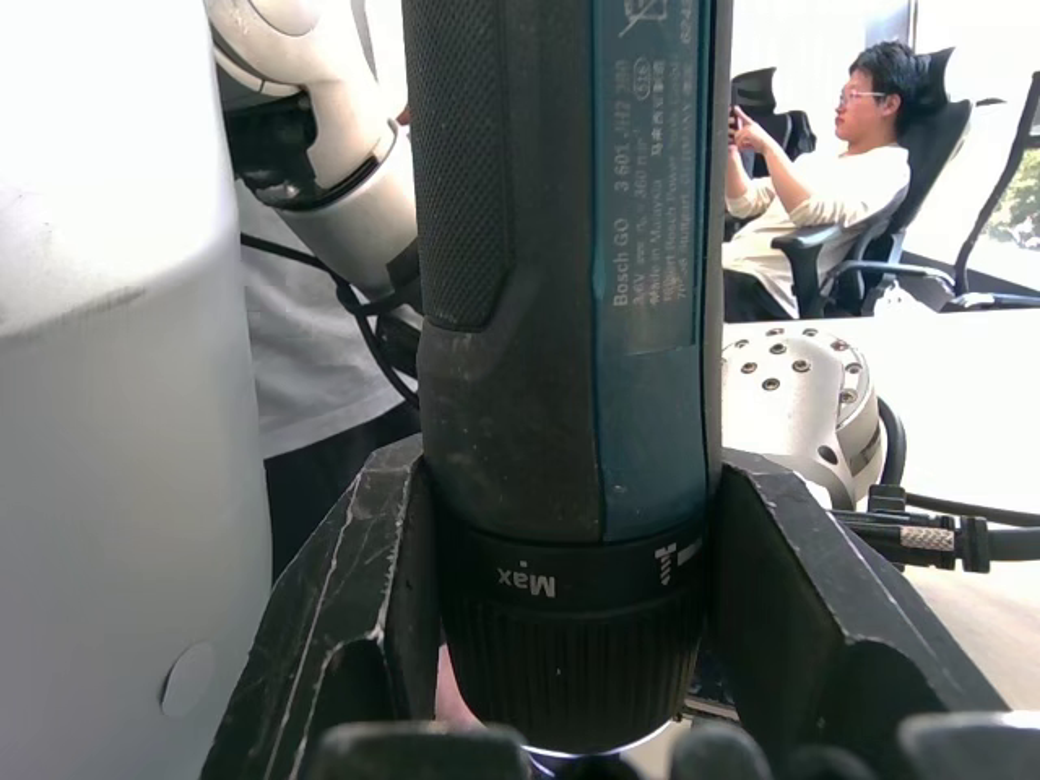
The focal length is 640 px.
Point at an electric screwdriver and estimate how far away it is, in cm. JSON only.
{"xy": [569, 117], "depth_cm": 5.9}
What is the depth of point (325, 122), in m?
0.223
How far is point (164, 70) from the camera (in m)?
0.136
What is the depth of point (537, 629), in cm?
7.7
